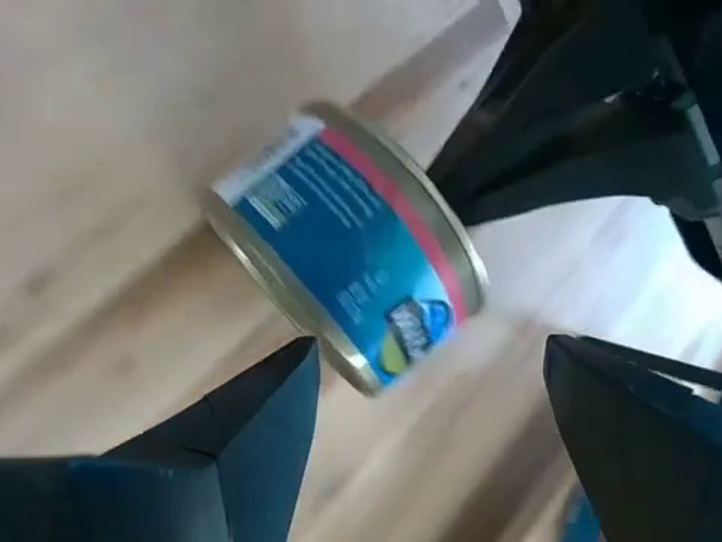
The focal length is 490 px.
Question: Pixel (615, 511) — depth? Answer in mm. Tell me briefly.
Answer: It's 76mm away.

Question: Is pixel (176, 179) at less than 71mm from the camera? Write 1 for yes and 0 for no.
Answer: 0

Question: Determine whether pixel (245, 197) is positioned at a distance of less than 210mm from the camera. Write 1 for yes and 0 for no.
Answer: 1

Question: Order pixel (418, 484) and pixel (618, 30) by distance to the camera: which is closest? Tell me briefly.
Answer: Going with pixel (618, 30).

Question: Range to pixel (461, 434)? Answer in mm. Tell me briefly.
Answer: The camera is 257mm from pixel (461, 434).

